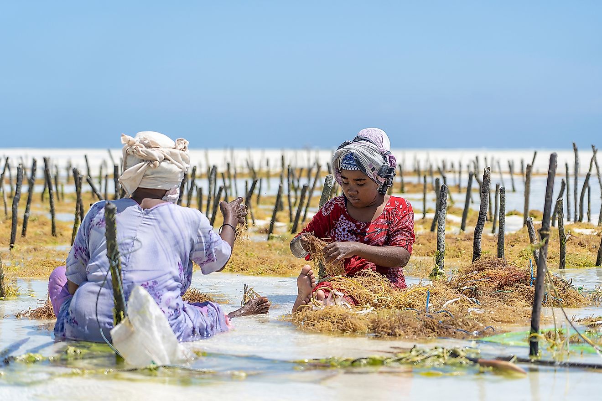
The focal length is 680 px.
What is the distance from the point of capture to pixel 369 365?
11.8 feet

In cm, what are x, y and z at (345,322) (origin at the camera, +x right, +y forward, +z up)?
(29, 454, -81)

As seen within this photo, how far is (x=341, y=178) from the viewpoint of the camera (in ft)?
16.7

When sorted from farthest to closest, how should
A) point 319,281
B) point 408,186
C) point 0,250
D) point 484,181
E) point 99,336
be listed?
1. point 408,186
2. point 0,250
3. point 484,181
4. point 319,281
5. point 99,336

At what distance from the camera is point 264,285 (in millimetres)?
7242

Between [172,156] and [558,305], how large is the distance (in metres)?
3.42

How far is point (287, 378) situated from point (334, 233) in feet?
6.49

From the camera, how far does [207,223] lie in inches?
159

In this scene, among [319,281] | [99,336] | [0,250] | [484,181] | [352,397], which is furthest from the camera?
[0,250]

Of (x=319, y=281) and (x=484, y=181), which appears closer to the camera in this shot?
(x=319, y=281)

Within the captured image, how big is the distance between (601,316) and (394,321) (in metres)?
1.66

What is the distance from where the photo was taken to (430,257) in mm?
9742

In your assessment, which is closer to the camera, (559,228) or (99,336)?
(99,336)

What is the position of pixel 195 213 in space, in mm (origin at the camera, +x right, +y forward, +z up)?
(-614, 3996, -76)

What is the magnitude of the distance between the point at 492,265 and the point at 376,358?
9.39 ft

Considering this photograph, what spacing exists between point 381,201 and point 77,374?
262cm

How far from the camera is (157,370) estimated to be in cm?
346

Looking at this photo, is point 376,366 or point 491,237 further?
point 491,237

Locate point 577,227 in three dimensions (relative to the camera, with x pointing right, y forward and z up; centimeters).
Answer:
(511, 1264, -50)

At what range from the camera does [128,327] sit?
3.38 metres

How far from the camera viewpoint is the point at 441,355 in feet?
12.0

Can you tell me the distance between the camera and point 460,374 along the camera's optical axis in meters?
3.45

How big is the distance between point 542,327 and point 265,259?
15.4ft
